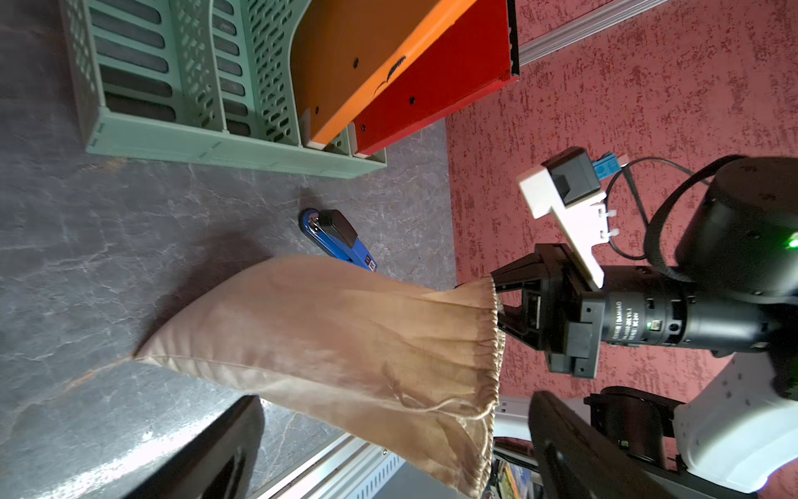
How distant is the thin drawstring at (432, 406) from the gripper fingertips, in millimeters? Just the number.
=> 91
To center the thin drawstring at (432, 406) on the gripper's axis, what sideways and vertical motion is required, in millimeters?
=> 22 right, 72 down
